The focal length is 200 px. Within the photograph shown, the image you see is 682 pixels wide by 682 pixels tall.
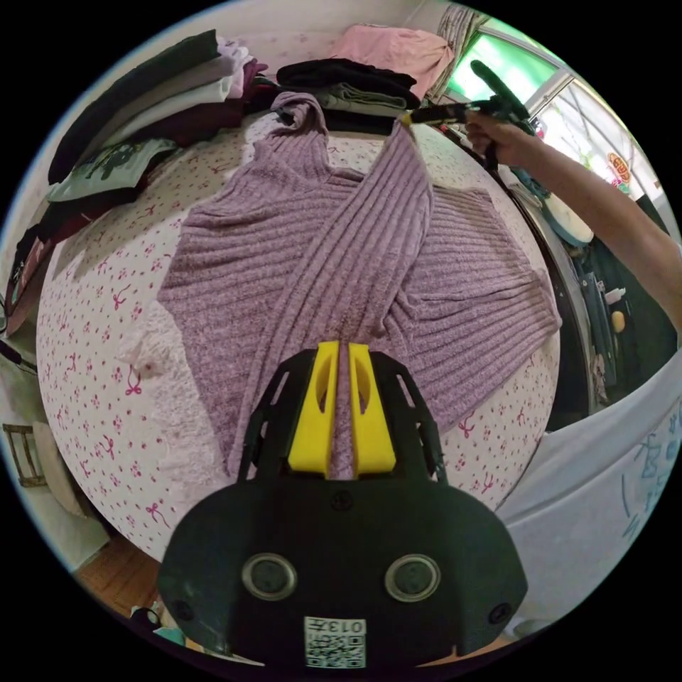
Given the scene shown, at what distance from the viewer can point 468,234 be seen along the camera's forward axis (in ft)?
0.800

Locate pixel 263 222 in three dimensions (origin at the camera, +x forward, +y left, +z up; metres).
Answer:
(0.169, 0.081, 0.125)

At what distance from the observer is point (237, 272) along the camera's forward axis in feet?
0.502

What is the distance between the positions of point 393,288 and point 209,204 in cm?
23.0

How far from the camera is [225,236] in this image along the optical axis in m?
0.151

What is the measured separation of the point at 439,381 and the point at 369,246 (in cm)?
14.6

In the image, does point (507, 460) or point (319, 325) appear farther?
point (507, 460)

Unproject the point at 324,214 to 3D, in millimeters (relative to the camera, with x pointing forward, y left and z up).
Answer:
(187, 21, 141)

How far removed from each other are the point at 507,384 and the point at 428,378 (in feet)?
0.492

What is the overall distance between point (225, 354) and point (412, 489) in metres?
0.145

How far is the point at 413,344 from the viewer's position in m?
0.163

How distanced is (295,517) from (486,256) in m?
0.359

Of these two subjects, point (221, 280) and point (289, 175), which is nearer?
point (221, 280)

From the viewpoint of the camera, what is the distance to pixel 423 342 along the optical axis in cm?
16.6

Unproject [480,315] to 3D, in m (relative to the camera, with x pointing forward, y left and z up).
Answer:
(0.196, -0.156, 0.036)

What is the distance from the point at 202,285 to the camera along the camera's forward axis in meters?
0.142

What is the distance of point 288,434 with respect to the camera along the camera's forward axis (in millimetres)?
69

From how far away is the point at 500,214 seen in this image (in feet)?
1.044

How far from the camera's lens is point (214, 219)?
137mm

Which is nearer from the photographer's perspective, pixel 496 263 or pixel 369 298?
pixel 369 298

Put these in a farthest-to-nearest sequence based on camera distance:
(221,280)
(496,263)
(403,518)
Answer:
(496,263) > (221,280) > (403,518)

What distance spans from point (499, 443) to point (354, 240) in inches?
11.66

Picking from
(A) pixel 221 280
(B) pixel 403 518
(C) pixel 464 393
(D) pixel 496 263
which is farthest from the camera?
(D) pixel 496 263
